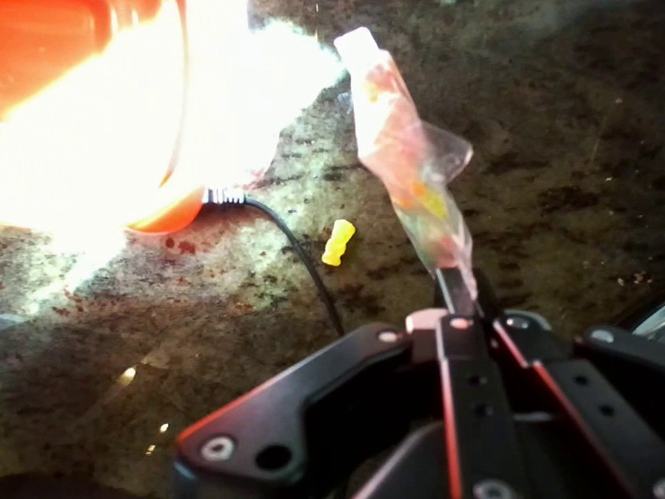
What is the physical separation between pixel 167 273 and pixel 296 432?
265 mm

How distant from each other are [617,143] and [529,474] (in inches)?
12.17

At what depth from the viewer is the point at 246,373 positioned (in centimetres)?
34.6

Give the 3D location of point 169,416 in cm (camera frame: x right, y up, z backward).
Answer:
(-11.0, -11.3, -35.1)

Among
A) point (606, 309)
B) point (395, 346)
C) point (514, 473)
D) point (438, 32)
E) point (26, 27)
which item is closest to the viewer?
point (514, 473)

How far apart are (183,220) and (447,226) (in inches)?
5.57

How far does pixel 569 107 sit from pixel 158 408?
33.5 centimetres

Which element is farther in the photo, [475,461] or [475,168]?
[475,168]

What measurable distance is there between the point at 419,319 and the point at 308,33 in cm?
23.6

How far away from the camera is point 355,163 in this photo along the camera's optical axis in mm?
324

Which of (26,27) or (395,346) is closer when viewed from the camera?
(395,346)

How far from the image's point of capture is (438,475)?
80 mm

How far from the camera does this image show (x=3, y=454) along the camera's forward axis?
1.164 ft

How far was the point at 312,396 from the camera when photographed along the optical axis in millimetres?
100

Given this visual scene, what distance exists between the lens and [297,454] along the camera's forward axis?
88mm

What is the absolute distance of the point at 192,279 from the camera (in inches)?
13.29

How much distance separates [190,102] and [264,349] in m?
0.172

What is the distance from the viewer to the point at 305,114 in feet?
1.053

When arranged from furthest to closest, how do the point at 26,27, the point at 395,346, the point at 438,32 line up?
the point at 438,32
the point at 26,27
the point at 395,346

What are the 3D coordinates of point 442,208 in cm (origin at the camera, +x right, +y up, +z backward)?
(3.1, 1.2, -14.2)

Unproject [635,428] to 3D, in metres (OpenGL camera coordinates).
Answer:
(0.050, -0.030, -0.081)

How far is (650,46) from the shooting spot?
312 mm
